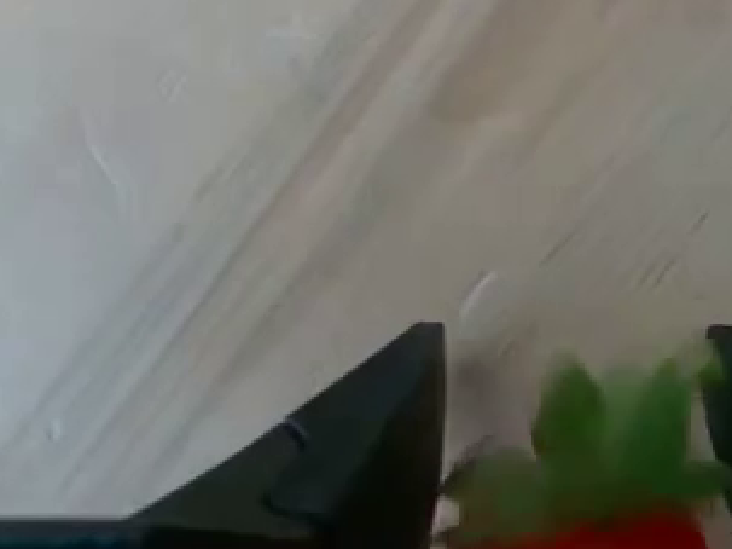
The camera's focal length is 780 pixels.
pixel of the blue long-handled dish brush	no blue long-handled dish brush in view
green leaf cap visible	true
